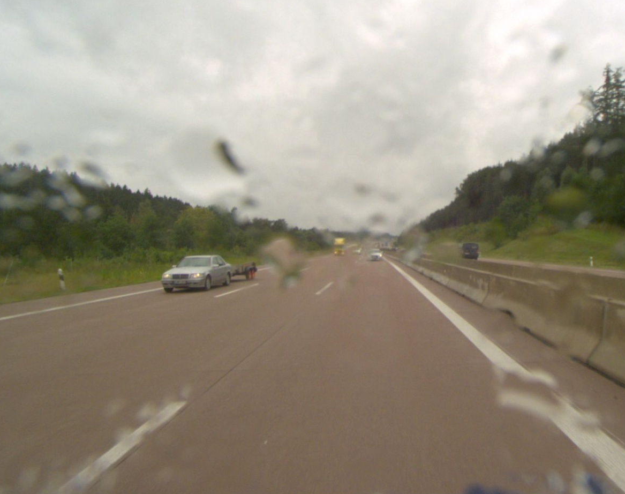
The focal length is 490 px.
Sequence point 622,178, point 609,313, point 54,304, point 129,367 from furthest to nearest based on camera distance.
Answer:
1. point 622,178
2. point 54,304
3. point 609,313
4. point 129,367

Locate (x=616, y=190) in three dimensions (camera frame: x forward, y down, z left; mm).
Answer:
(73308, -9126, -49671)

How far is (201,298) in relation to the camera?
18.2 metres

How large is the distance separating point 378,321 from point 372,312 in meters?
1.53

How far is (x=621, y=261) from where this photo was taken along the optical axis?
46.0 metres

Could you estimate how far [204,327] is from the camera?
1131 centimetres

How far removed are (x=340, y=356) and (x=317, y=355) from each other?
0.38 m

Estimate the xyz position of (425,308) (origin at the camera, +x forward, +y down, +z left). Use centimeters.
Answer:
(1235, 162, -303)

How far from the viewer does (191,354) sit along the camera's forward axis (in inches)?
329

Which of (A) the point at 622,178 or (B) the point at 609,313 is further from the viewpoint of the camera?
(A) the point at 622,178

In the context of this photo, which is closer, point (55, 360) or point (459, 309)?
point (55, 360)

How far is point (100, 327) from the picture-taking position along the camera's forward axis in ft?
39.5

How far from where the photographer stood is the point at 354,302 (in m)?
14.7

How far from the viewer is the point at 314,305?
14.2 meters

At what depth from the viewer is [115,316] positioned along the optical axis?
1392 cm

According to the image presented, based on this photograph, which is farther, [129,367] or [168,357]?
[168,357]

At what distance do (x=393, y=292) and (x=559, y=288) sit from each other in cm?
605

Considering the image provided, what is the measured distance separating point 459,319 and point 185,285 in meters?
12.1

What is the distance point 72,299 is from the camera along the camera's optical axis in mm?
19352

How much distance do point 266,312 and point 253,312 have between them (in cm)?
35

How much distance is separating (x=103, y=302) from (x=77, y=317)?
383cm

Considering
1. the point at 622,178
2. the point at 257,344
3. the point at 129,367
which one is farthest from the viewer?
the point at 622,178

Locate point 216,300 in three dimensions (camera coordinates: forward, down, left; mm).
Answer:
(17020, 1827, 3049)
